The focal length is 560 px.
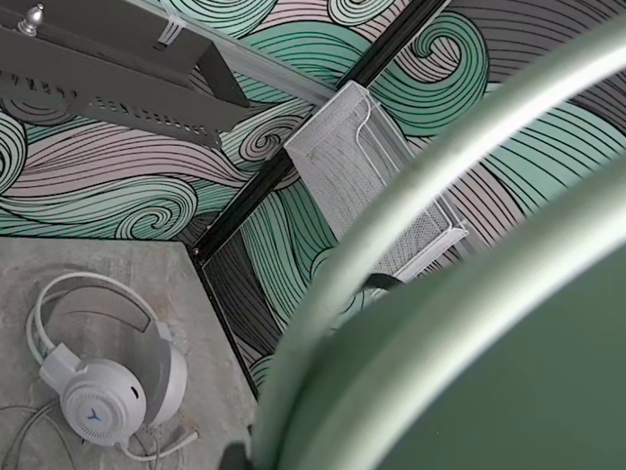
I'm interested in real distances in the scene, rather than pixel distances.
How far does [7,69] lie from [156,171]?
0.47 meters

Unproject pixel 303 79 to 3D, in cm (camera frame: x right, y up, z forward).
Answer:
(-1.8, 22.5, 83.7)

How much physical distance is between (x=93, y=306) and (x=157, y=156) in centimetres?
22.7

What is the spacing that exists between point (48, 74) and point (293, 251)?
0.62 metres

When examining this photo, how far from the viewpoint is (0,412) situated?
0.62 m

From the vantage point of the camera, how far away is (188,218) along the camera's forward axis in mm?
1030

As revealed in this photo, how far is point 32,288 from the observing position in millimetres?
744

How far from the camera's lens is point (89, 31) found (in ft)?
1.80

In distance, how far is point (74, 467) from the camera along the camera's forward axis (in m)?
0.65

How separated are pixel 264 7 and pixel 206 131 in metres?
0.21

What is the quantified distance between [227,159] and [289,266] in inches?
8.29

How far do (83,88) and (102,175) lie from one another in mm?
372

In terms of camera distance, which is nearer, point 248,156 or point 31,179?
point 31,179

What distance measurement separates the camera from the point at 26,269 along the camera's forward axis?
75.5cm

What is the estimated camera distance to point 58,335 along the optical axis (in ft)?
2.41

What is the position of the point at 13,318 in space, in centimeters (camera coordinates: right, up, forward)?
(-38.6, -9.8, 69.9)

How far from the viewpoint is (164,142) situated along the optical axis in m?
0.83

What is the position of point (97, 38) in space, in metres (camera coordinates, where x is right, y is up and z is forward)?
(-0.235, 0.199, 0.560)

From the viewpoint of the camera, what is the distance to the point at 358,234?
0.08 m
